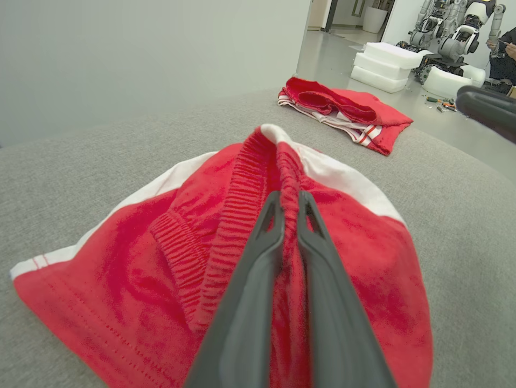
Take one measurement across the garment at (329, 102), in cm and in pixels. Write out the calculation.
Physical size ~ 19.0 cm
Edges: (287, 81), (397, 135)
Size in pixels = sqrt((397 - 287)**2 + (135 - 81)**2) = 123 px
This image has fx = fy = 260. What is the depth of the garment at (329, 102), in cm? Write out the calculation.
Distance = focal length * physical size / size in pixels = 260 * 19.0 / 123 = 40.2 cm
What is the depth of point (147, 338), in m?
0.124
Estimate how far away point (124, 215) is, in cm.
16.1
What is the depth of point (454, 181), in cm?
34.8
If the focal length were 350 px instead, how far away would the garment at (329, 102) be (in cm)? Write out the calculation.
Distance = focal length * physical size / size in pixels = 350 * 19.0 / 123 = 54.1 cm
